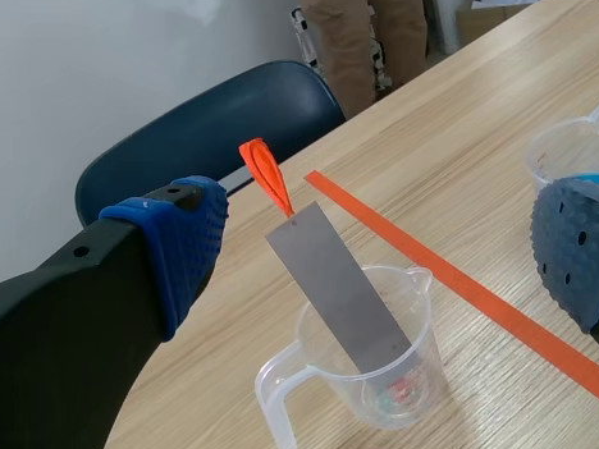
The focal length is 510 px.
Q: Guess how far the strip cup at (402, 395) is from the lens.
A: About 31.4 centimetres.
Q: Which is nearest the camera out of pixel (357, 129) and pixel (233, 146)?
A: Pixel (357, 129).
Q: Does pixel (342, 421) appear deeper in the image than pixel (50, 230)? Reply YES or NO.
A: NO.
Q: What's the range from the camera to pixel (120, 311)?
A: About 9.3 centimetres.
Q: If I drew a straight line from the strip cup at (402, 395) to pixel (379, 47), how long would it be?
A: About 176.5 centimetres.
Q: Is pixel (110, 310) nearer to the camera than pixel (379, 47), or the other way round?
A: Pixel (110, 310).
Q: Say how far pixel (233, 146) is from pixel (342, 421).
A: About 53.1 centimetres.
